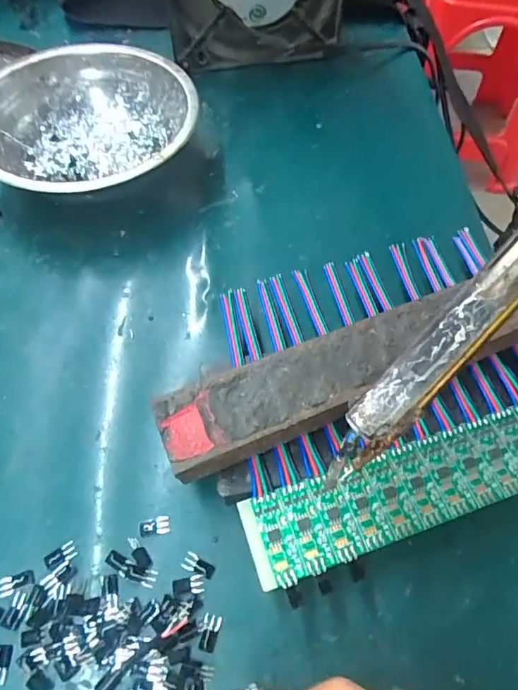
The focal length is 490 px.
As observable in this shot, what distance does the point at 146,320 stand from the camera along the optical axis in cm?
25.2

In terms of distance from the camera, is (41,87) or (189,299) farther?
(41,87)

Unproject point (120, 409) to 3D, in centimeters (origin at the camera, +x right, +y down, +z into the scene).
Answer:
(-6.4, 3.0, 22.9)

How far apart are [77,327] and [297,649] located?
6.87 inches

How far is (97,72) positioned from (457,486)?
12.37 inches

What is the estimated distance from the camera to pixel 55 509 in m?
0.21

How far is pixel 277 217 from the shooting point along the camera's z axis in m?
0.28

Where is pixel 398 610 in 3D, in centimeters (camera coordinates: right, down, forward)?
(5.4, 10.2, 19.2)

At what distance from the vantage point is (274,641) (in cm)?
18.7

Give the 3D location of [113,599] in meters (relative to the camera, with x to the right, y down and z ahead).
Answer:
(-0.055, 0.096, 0.191)

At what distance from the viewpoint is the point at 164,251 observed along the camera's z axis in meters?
0.27

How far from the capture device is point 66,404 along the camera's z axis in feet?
0.75

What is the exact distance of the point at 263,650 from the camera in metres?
0.18

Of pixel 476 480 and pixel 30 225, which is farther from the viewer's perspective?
pixel 30 225

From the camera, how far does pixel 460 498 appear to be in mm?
194

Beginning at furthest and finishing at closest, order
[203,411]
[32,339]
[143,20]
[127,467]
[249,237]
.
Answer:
1. [143,20]
2. [249,237]
3. [32,339]
4. [127,467]
5. [203,411]

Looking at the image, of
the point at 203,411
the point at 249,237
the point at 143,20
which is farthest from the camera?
the point at 143,20

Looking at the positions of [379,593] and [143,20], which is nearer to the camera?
[379,593]

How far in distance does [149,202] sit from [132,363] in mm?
104

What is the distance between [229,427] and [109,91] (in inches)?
9.80

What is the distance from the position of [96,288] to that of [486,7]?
3.557 feet

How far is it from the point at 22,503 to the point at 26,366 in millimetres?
66

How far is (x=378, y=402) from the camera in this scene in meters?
0.15
